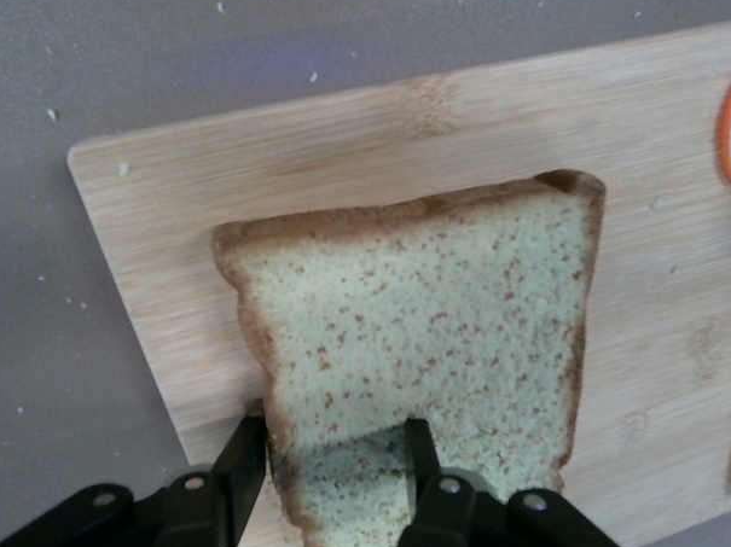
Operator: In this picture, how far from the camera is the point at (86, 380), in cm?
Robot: Approximately 15.3cm.
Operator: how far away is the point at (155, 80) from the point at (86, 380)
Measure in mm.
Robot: Approximately 98mm.
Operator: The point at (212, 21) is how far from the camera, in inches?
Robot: Approximately 5.1in.
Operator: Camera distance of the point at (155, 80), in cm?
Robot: Approximately 13.0cm.
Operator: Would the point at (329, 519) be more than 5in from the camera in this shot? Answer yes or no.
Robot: Yes.
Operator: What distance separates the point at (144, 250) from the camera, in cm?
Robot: Approximately 13.2cm.
